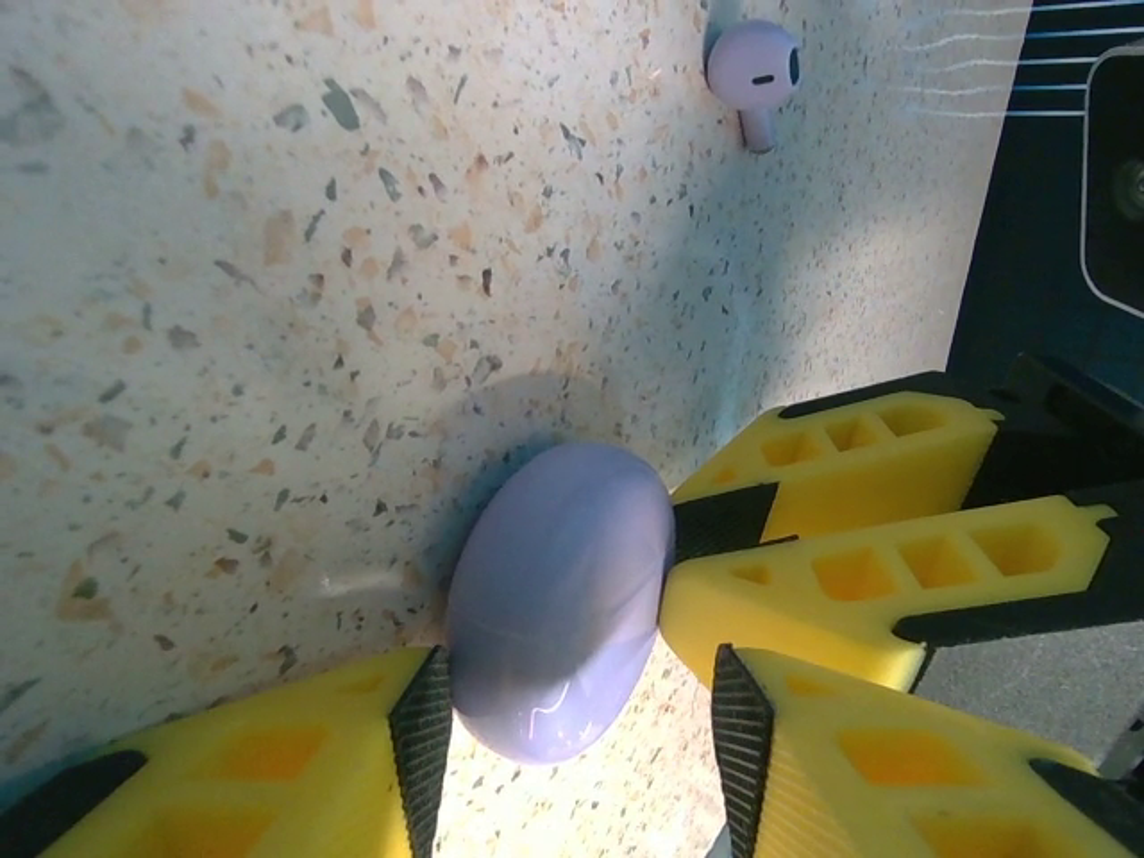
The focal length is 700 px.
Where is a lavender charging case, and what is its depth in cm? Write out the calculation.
Location: (555, 615)
Edge pixels: (515, 761), (594, 444)
Size in the image = √((594 - 515)² + (761 - 444)²) = 327 px
True size ≈ 4.8 cm
Depth = focal length × true size / size in the image = 700 × 4.8 / 327 = 10.3 cm
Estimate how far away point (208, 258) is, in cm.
6.2
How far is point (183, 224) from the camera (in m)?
0.060
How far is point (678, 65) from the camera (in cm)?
12.0
